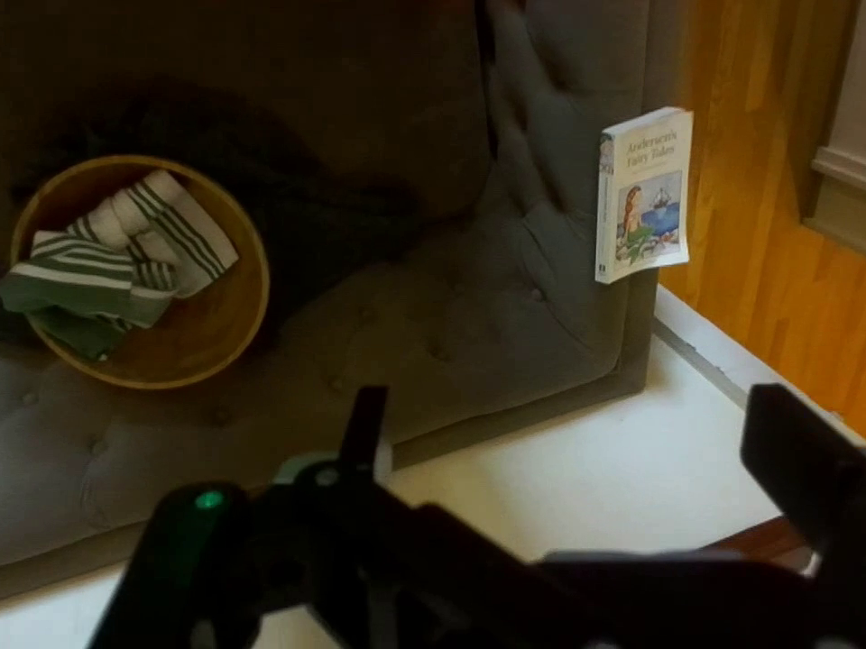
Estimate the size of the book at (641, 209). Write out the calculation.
Real size ≈ 20.9 cm
Edges: (640, 271), (645, 114)
Size in the image = √((645 − 640)² + (271 − 114)²) = 157 px
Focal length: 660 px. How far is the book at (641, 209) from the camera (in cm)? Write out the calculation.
Depth = focal length × real size ÷ size in the image = 660 × 20.9 ÷ 157 = 87.9 cm
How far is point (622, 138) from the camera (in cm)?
77.9
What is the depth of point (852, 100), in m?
1.811
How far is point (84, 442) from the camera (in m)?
0.900
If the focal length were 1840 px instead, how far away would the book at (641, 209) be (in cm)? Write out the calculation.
Depth = focal length × real size ÷ size in the image = 1840 × 20.9 ÷ 157 = 244.9 cm
